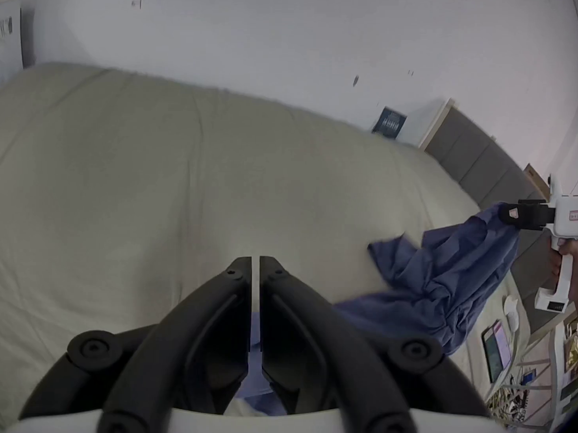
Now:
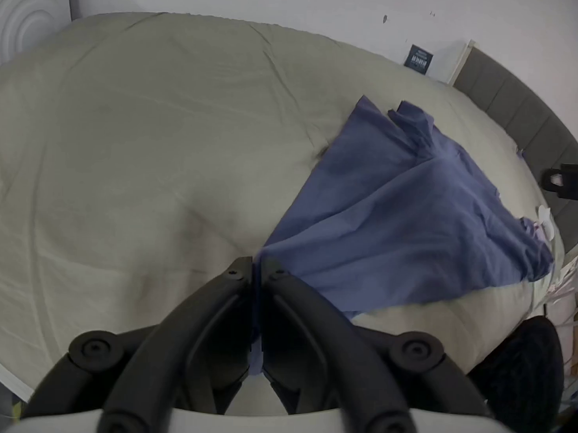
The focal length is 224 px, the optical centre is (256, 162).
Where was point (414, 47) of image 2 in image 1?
[386, 110]
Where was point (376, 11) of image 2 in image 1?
[347, 72]
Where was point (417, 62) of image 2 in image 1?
[388, 125]
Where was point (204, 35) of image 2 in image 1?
[126, 129]
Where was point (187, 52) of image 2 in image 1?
[94, 169]
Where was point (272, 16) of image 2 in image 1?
[225, 79]
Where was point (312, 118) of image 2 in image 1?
hidden
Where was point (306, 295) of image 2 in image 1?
on the gripper
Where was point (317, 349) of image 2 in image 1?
on the gripper
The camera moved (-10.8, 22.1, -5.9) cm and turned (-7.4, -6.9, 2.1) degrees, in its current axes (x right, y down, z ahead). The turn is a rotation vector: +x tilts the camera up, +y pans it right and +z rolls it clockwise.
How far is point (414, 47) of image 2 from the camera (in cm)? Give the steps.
Match in image 1: (386, 110)
Lens distortion: too large to triangulate
Depth ≈ 92.3 cm
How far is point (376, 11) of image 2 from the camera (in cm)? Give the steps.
Match in image 1: (347, 72)
Lens distortion: too large to triangulate
Depth ≈ 82.4 cm
